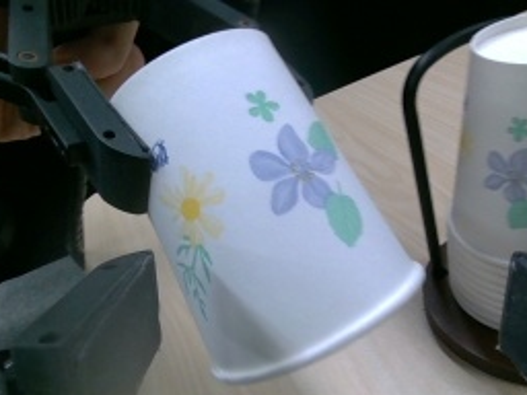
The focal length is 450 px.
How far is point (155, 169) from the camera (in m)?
0.12
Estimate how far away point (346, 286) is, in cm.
11.1
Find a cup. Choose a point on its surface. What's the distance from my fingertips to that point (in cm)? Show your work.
Where the fingertips would meet: pixel (324, 280), depth ≈ 11.2 cm
Cup: pixel (297, 270), depth ≈ 11.0 cm
Ahead = object depth - fingertip depth = 11.0 - 11.2 = -0.2 cm
Right of the fingertips ≈ -0.7 cm
Down from the fingertips ≈ -0.3 cm
Straight-line distance = √(ahead² + right² + down²) = √((-0.2)² + (-0.7)² + (-0.3)²) = 0.8 cm
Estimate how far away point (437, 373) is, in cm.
21.4
